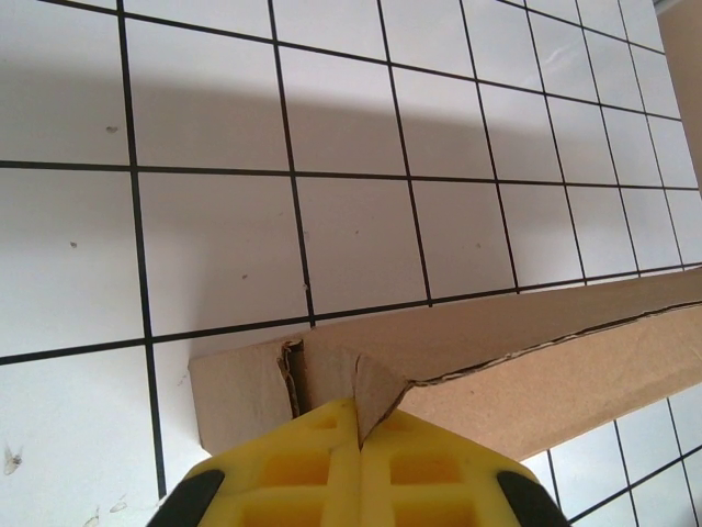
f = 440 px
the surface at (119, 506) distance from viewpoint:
22 cm
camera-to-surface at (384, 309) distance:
32 cm
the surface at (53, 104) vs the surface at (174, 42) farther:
The surface at (174, 42)
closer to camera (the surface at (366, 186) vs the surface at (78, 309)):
The surface at (78, 309)
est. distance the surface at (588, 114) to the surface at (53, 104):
51 cm
